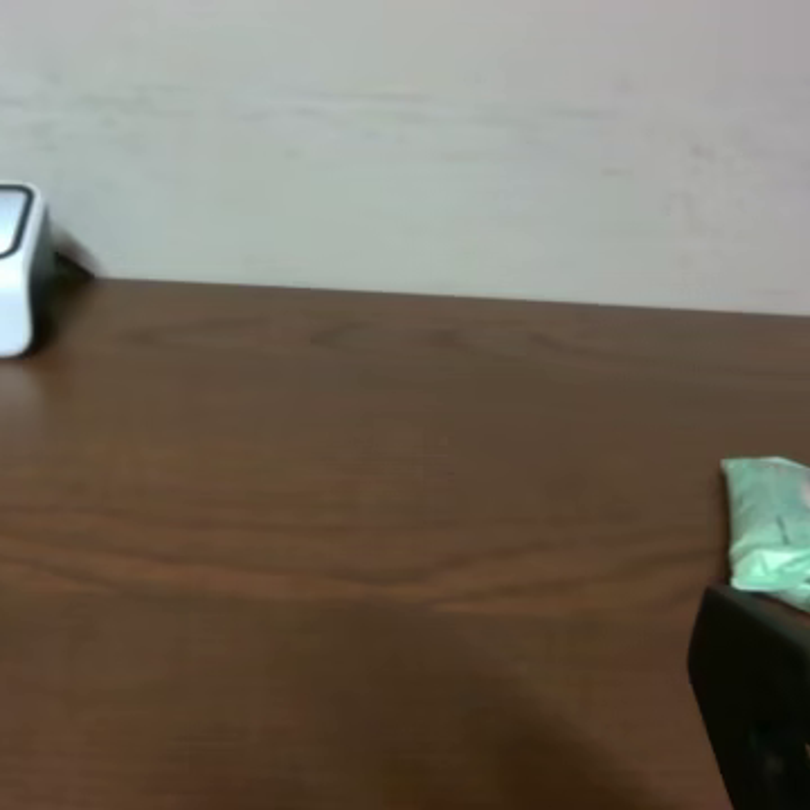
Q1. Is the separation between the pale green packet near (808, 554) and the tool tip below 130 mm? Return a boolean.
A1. False

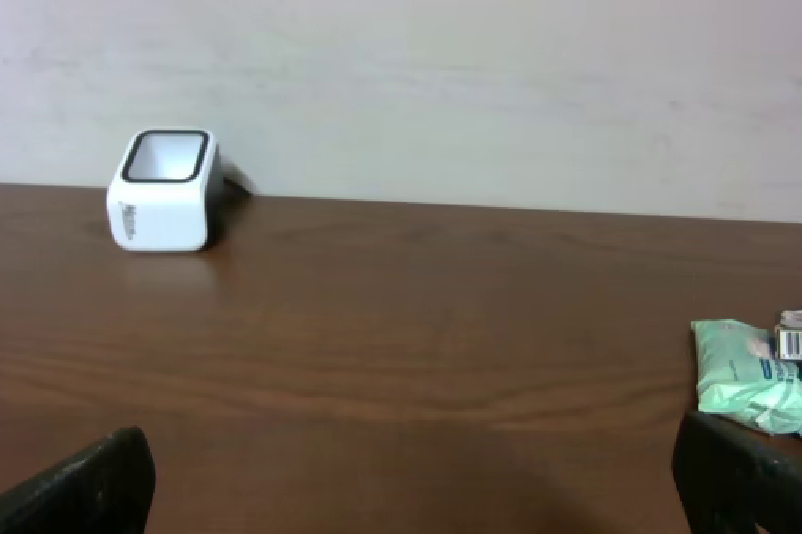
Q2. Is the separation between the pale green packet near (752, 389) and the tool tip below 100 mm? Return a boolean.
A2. False

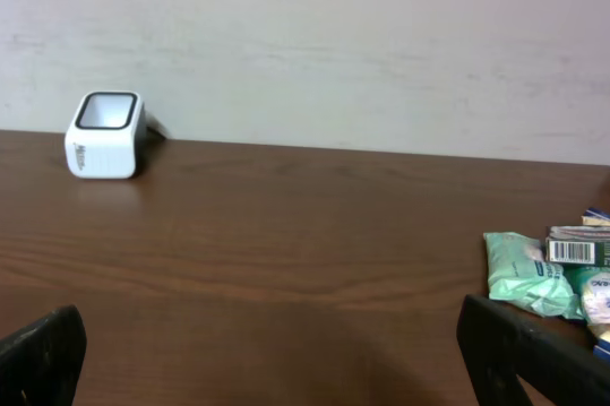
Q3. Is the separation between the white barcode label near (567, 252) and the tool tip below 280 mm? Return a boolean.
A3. False

